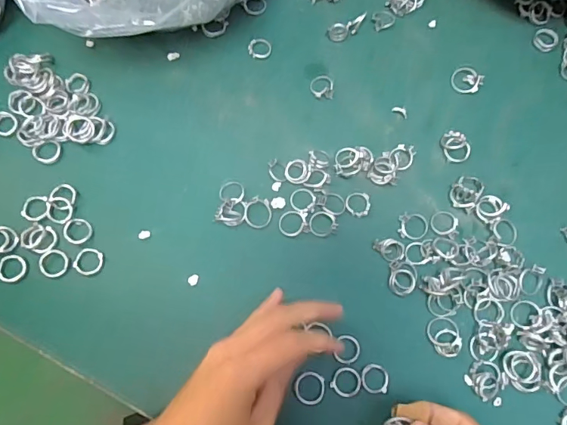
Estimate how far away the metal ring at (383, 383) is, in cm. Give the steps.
Edge pixels: (375, 363), (375, 394)
Real size ≈ 2.2 cm
Size in pixels = 394 − 363 = 31 px
Focal length ≈ 450 px
Depth = focal length × real size / size in pixels = 450 × 2.2 / 31 = 31.9 cm
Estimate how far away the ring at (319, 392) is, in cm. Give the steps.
Edge pixels: (309, 371), (309, 405)
Real size ≈ 2.5 cm
Size in pixels = 405 − 371 = 34 px
Depth = focal length × real size / size in pixels = 450 × 2.5 / 34 = 33.1 cm
